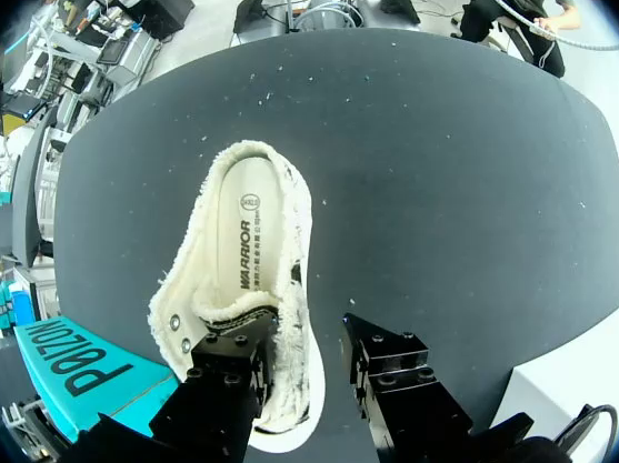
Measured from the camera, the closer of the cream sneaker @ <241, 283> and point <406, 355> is point <406, 355>.
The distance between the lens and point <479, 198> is 17 centimeters.
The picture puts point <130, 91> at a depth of 24 centimeters.
